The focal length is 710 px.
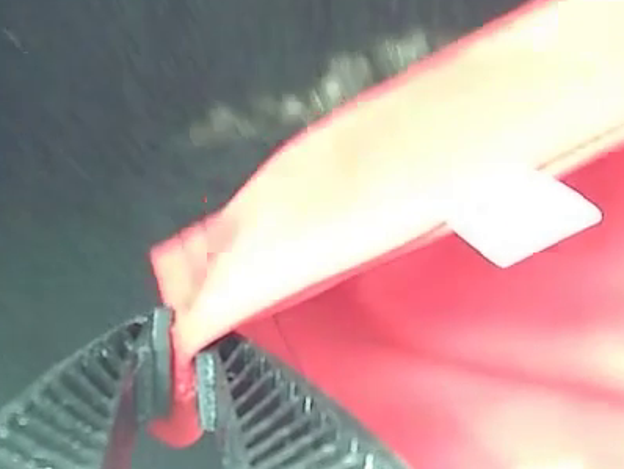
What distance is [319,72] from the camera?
16.4cm

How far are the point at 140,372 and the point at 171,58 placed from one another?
0.258 ft

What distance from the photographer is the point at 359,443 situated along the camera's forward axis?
0.315 ft

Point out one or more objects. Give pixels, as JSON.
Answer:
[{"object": "white tag", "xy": [519, 214]}]

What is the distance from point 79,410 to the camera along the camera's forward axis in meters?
0.099

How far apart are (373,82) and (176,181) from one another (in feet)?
0.169

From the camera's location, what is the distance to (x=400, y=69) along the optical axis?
0.164m

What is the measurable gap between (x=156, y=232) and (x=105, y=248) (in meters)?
0.013

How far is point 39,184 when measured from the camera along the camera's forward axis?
16.9cm

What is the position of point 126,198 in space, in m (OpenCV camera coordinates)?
(-0.045, -0.009, 0.169)

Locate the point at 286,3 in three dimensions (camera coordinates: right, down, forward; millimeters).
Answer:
(-6, -52, 161)

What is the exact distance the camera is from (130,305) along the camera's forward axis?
0.571 feet

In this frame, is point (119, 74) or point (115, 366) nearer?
point (115, 366)

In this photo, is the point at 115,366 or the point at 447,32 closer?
the point at 115,366

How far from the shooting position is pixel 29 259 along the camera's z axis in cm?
17.2

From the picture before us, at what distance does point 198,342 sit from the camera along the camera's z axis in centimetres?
12.5

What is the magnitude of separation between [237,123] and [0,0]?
6.3cm
